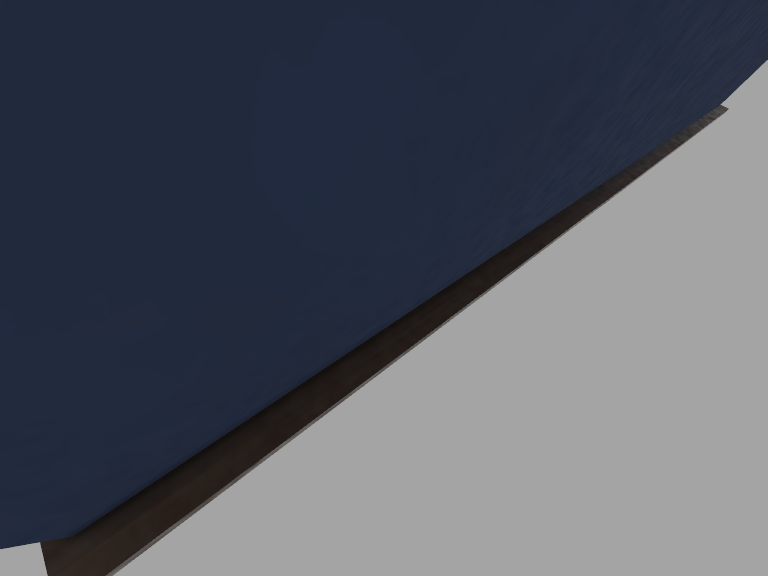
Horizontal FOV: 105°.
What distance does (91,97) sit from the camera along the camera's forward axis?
0.151 meters

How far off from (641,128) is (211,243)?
1643 millimetres

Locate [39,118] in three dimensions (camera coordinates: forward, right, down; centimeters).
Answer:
(14.5, -16.9, -8.3)

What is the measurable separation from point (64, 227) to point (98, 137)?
0.064 meters

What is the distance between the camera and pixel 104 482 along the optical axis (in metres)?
0.457

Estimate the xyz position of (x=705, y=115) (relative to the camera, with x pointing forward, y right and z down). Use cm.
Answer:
(285.7, 310.5, -166.6)

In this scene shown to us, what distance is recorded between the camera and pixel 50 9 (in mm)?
125

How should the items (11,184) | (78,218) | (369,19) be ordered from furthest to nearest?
(369,19) > (78,218) > (11,184)

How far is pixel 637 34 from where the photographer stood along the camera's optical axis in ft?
1.707

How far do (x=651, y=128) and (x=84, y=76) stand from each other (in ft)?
6.401

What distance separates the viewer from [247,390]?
0.555 m

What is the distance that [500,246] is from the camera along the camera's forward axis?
110.3 cm

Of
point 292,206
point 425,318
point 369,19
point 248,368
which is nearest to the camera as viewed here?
point 369,19

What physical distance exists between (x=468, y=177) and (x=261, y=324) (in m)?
0.405

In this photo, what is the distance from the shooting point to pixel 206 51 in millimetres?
167

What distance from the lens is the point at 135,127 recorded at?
171mm

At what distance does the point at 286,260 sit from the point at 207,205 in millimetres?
121

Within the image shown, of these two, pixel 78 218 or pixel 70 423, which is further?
pixel 70 423

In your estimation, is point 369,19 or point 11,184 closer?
point 11,184

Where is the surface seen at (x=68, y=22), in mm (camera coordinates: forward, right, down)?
(130, -139, -117)

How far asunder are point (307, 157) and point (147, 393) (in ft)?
1.134

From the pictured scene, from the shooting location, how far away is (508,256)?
3.828 ft

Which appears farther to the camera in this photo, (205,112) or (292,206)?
(292,206)
